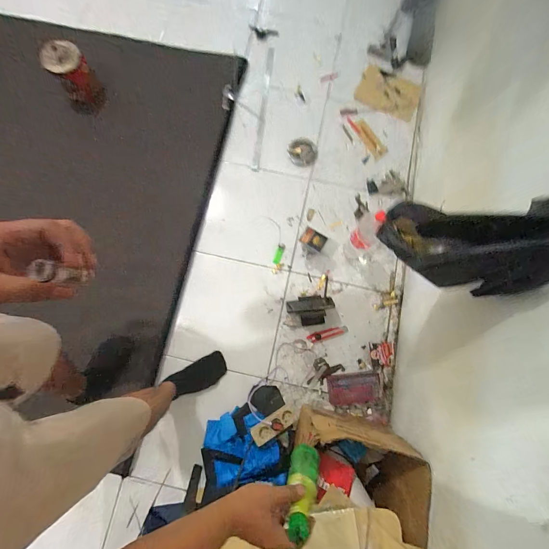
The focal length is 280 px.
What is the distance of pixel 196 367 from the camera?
3.325 feet

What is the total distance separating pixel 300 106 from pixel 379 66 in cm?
39.3

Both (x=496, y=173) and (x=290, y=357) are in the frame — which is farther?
(x=496, y=173)

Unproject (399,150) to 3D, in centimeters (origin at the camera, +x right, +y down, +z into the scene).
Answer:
(50.7, -49.9, 115.1)

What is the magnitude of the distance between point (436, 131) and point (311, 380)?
1.054 m

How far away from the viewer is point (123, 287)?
3.533 feet

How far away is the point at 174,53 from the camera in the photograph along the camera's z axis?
1.118 metres

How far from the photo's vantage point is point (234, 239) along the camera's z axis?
1.118 metres

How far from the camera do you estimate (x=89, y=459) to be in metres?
0.449

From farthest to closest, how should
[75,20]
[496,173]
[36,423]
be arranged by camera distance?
[75,20] → [496,173] → [36,423]

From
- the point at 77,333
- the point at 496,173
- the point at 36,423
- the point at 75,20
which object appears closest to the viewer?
the point at 36,423

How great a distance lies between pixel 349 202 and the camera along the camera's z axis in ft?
3.822

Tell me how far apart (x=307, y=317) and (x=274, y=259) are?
25.6 cm

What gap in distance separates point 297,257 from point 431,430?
2.185ft

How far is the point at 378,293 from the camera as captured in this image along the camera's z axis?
42.57 inches

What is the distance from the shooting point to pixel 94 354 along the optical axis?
3.300ft

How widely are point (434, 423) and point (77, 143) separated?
203.4 cm

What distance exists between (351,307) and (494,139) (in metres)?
0.801

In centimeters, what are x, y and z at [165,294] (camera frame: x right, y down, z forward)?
(-43.0, 8.1, 112.2)

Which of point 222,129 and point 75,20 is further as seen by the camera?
point 75,20

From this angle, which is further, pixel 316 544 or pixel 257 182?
pixel 257 182

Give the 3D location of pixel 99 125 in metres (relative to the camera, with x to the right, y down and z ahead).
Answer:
(-0.905, -0.768, 1.473)

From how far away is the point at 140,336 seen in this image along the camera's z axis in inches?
42.16
